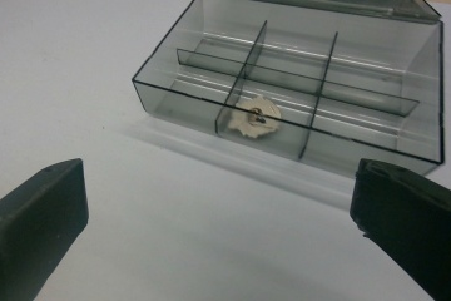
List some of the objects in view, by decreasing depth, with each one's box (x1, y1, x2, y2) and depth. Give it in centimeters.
- clear plastic compartment box: [133, 0, 445, 177], 22.2 cm
- beige round object: [228, 95, 281, 138], 17.4 cm

